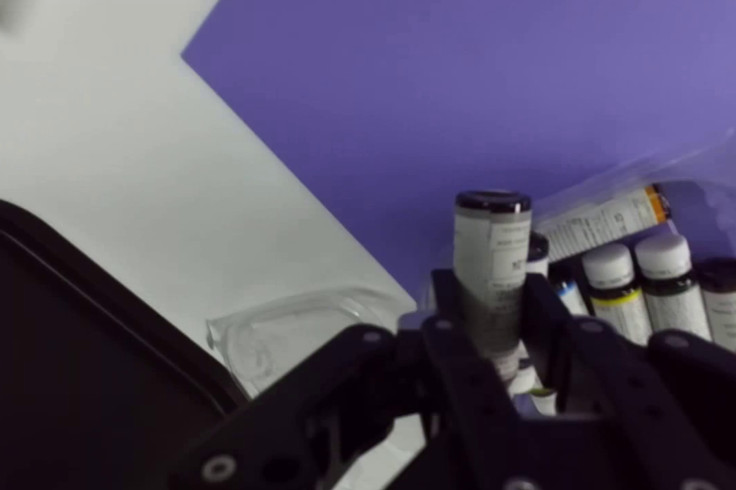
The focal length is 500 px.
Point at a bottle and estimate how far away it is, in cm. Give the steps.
Position in the image: (614, 293)
Edge pixels: (592, 303), (641, 291)
Span in the image = sqrt((641 - 592)^2 + (303 - 291)^2) = 50 px
Real span ≈ 2.3 cm
Distance = focal length * real span / span in the image = 500 * 2.3 / 50 = 23.0 cm
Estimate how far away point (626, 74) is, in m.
0.223
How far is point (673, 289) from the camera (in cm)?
23.1
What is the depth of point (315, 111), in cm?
25.9
